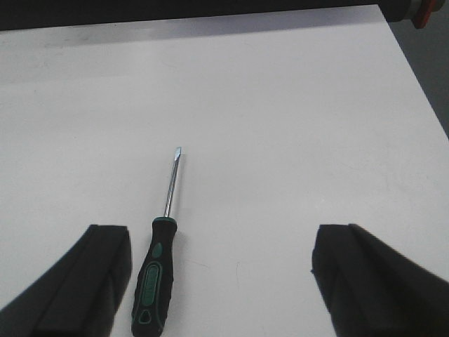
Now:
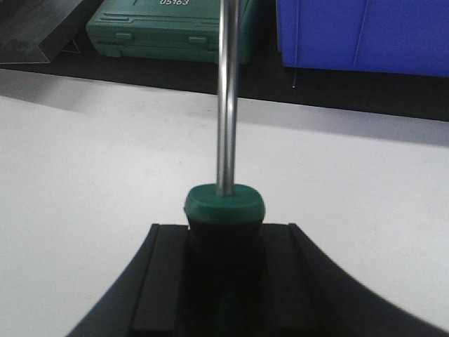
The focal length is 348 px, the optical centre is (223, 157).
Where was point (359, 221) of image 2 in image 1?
[236, 101]
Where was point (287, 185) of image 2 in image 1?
[160, 87]
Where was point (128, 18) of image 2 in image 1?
out of view
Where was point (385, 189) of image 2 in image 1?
[257, 71]
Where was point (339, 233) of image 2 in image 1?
[217, 115]
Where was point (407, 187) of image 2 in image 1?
[277, 65]
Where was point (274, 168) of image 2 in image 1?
[145, 75]
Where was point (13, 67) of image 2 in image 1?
out of view
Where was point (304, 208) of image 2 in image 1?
[180, 103]
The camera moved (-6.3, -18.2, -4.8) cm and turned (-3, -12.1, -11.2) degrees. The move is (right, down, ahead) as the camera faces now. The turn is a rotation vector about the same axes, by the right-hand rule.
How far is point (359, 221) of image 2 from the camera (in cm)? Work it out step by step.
In image 1: (236, 101)
Lens distortion: small
With the camera's turn undone = (236, 101) rotated by (3, 12.1, 11.2) degrees = (324, 91)
Parallax in y = 91 - 221 = -130 px
Pixels from centre = 91 - 157 = -66 px
Depth = (focal length * move down - pixels from centre * move ahead) / parallax = (348 * (-18.2) - (-66) * (-4.8)) / (-130) = (-6333.6 - 316.8) / (-130) = -6650.4 / (-130) = 51.2 cm
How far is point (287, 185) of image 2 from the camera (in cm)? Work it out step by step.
In image 1: (160, 87)
Lens distortion: small
With the camera's turn undone = (160, 87) rotated by (3, 12.1, 11.2) degrees = (250, 65)
Parallax in y = 65 - 185 = -120 px
Pixels from centre = 65 - 157 = -92 px
Depth = (focal length * move down - pixels from centre * move ahead) / parallax = (348 * (-18.2) - (-92) * (-4.8)) / (-120) = (-6333.6 - 441.6) / (-120) = -6775.2 / (-120) = 56.5 cm
